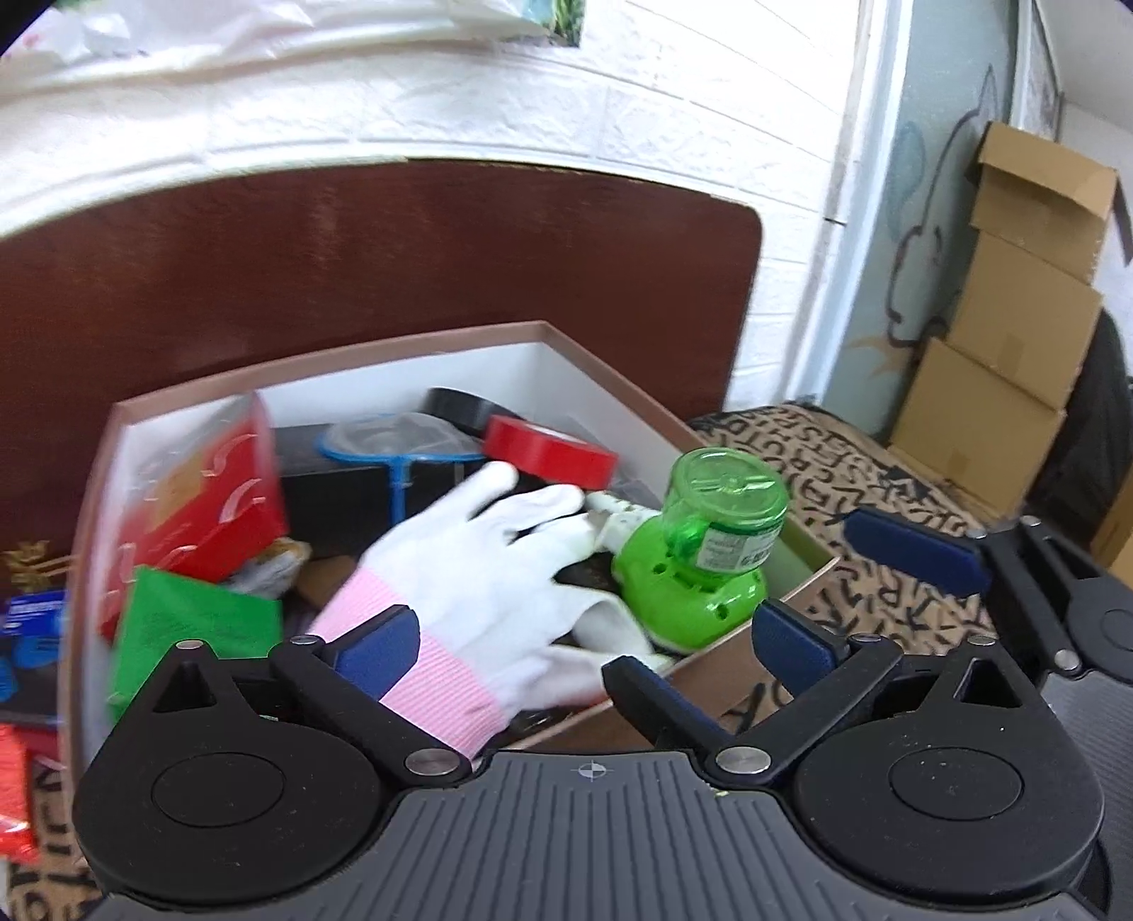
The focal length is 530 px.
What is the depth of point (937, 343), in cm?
95.6
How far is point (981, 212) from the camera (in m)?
0.784
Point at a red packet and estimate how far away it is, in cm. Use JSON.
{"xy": [206, 506], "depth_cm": 17.4}
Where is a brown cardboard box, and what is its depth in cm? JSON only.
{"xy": [965, 424], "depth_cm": 95.3}
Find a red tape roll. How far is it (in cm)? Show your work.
Pixel: (552, 455)
Edges: (486, 435), (612, 475)
Size in the image = sqrt((612 - 486)**2 + (475 - 435)**2) = 132 px
Actual size ~ 6.9 cm
Distance from the camera = focal length * actual size / size in the image = 530 * 6.9 / 132 = 27.7 cm
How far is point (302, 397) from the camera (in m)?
0.293
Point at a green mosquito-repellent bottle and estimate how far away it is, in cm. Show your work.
Pixel: (690, 574)
Edges: (651, 637), (764, 463)
Size in the image = sqrt((764 - 651)**2 + (637 - 463)**2) = 207 px
Actual size ~ 8.2 cm
Distance from the camera = focal length * actual size / size in the image = 530 * 8.2 / 207 = 21.0 cm
